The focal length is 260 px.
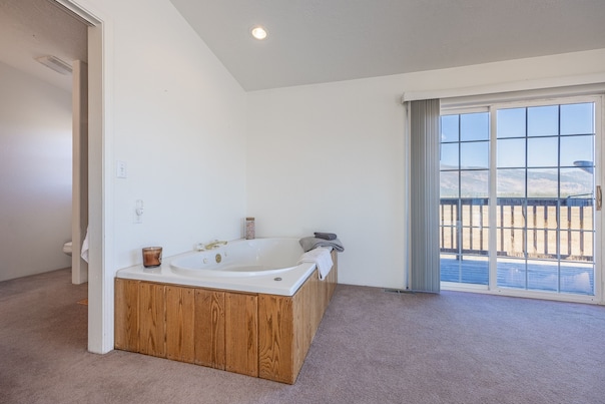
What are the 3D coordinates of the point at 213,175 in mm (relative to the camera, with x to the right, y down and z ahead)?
(-907, -263, 2608)

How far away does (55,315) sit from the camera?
1.99 m

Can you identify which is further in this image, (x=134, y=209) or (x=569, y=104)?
(x=569, y=104)

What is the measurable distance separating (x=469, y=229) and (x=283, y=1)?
274cm

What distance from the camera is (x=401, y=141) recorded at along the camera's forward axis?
2.80m

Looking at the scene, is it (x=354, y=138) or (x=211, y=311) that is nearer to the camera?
(x=211, y=311)

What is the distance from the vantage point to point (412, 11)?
2040 mm

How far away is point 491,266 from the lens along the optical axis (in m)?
2.68

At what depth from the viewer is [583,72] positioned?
241 cm

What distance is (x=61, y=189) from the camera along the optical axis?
3418mm

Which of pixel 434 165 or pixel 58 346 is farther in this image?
pixel 434 165

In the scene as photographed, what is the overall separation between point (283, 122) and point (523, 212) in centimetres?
271

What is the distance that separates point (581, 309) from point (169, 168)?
3694 millimetres

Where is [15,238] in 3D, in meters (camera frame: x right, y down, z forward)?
(-3.37, 0.43, 2.94)

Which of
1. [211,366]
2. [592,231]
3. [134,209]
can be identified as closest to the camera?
[211,366]

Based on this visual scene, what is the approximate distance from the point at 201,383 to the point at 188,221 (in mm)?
1317

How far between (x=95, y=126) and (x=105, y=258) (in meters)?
0.79

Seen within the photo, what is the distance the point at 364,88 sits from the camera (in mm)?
2904

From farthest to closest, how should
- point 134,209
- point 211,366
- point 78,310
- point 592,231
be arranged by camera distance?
point 592,231
point 78,310
point 134,209
point 211,366

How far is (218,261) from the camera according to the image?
240 cm

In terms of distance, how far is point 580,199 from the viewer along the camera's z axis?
8.32 ft

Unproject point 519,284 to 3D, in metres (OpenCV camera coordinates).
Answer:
(2.19, 0.83, 2.65)

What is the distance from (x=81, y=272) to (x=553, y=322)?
4.28 meters
